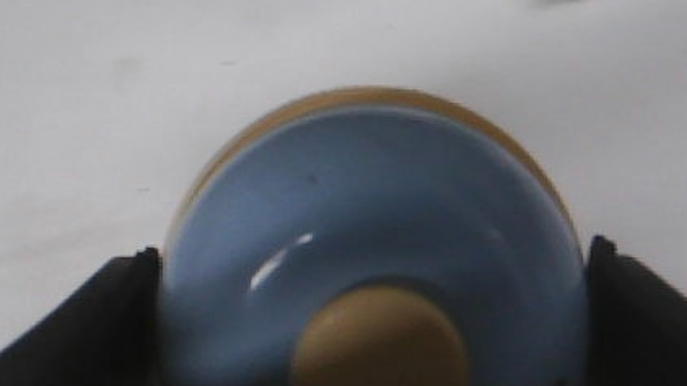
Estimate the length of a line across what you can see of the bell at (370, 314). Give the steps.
Real span ≈ 5.3 cm
Edge pixels: (160, 314), (586, 314)
Span in the image = 586 − 160 = 426 px
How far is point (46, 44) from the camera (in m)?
0.236
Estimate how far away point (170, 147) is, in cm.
23.3
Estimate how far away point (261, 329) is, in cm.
9.0
